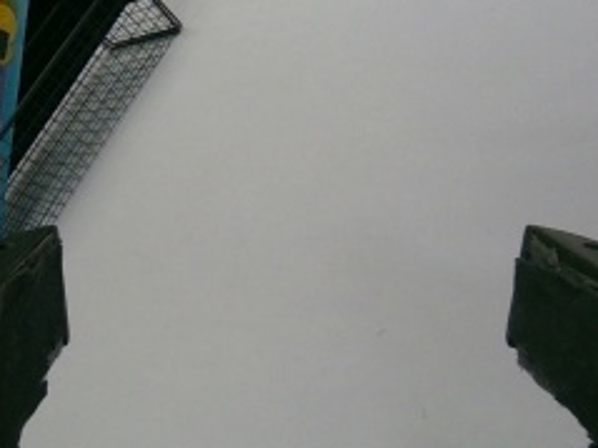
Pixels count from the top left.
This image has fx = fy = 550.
Can you measure the spot at (321, 51) to the spot at (359, 311)?
A. 9.7cm
B. 37.6cm
C. 19.1cm
D. 4.9cm
Answer: C
I'd like the distance from the camera to the spot at (359, 311).
A. 50.0cm
B. 23.5cm
C. 11.0cm
Answer: B
distance from camera to the spot at (329, 249)?
A. 26.1cm
B. 12.5cm
C. 54.8cm
D. 6.0cm
Answer: A
